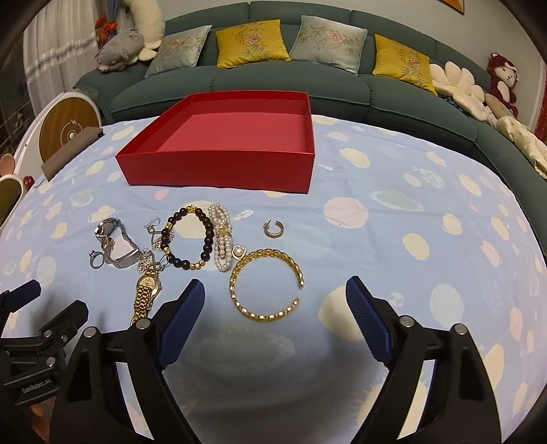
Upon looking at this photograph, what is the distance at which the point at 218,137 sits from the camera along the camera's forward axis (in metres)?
0.311

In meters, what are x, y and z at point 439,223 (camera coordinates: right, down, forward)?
(0.203, 0.002, 0.199)

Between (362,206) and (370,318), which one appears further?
(362,206)

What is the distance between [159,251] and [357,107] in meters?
0.916

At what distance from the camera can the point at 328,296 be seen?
150mm

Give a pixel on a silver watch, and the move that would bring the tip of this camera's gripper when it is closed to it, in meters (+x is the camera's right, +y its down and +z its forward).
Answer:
(115,244), offset (-0.171, -0.012, 0.049)

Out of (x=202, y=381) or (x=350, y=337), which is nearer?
(x=202, y=381)

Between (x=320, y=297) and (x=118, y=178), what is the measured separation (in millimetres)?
315

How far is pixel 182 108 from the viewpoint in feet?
1.109

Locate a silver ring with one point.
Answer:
[95,261]

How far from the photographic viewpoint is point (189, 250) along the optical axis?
177mm

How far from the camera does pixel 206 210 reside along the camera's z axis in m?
0.208

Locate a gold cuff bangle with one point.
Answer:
(267, 283)

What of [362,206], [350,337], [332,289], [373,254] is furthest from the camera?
[362,206]

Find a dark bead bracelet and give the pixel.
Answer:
[189,239]

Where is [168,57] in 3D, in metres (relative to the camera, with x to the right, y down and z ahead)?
(-0.684, -1.059, 0.920)

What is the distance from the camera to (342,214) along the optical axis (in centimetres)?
20.5

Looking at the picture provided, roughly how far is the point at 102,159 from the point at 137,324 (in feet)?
1.302

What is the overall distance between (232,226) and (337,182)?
133 mm

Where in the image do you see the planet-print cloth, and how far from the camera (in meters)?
(375,239), 0.186 meters

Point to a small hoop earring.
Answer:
[274,229]

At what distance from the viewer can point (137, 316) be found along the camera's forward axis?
5.15 inches

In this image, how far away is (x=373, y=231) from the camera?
0.630 feet
